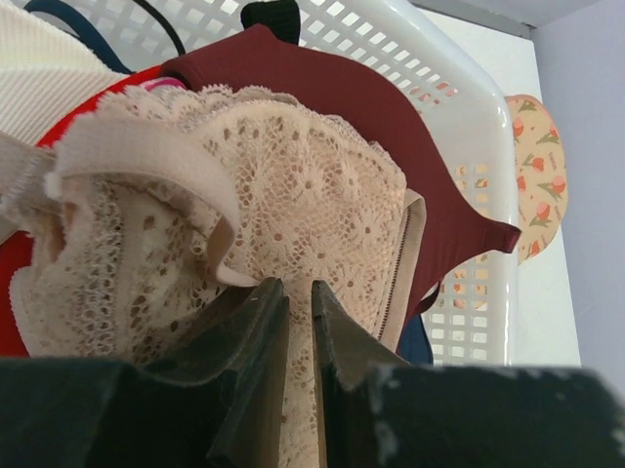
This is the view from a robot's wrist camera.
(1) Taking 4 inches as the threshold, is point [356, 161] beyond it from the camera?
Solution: yes
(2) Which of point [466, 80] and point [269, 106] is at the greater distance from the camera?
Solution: point [466, 80]
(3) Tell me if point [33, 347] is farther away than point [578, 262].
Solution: no
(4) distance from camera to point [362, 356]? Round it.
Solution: It's about 3 inches away.
